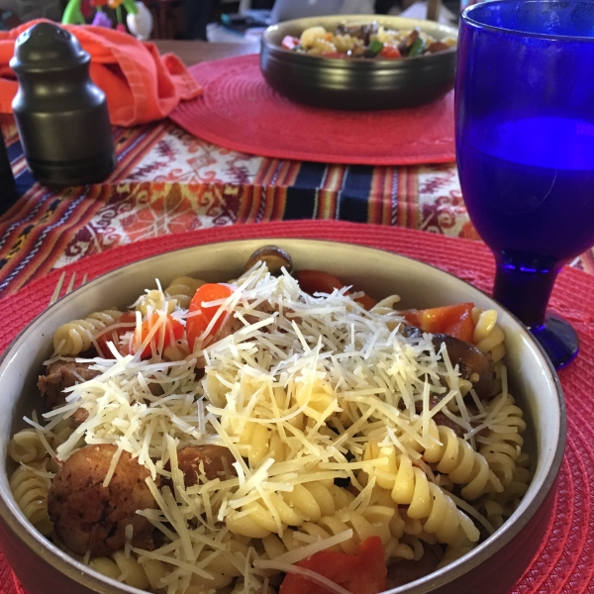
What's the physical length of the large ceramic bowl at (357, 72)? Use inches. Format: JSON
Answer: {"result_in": 6.4}
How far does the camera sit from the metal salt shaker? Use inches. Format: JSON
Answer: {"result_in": 27.4}
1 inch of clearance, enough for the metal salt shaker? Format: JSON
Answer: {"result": false}
